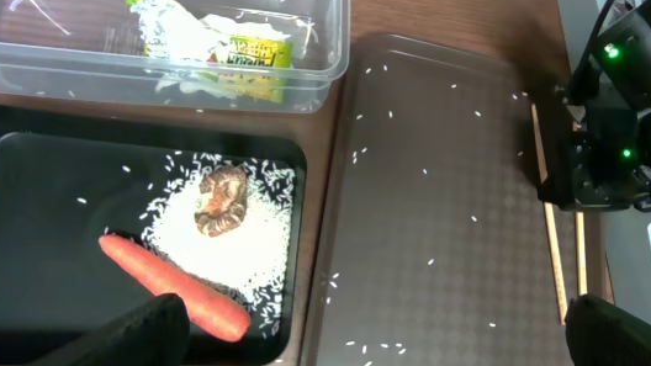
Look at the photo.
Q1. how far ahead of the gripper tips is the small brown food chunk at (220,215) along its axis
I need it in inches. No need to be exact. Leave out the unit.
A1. 8

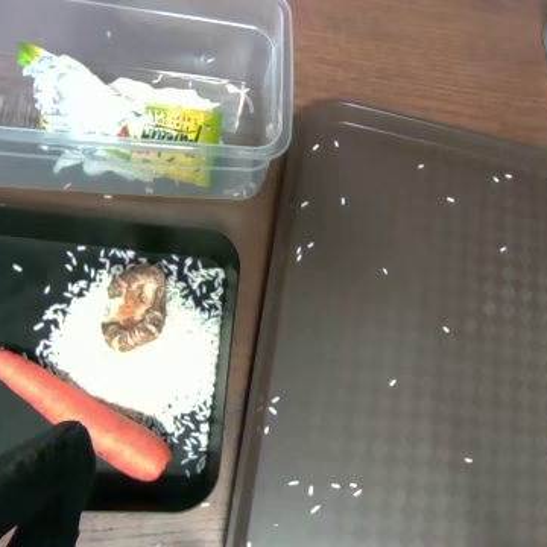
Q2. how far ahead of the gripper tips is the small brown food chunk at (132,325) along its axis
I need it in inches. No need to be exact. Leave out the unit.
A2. 8

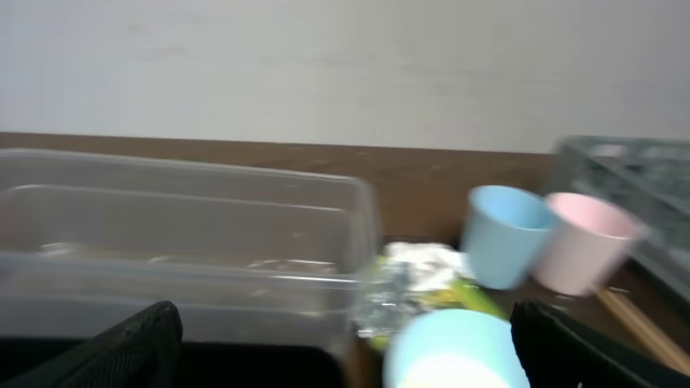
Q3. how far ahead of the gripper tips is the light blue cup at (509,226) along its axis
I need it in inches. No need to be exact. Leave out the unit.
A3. 7

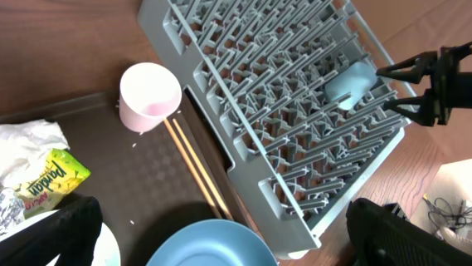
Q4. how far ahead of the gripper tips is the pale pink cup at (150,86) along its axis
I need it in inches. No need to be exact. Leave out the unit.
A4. 11

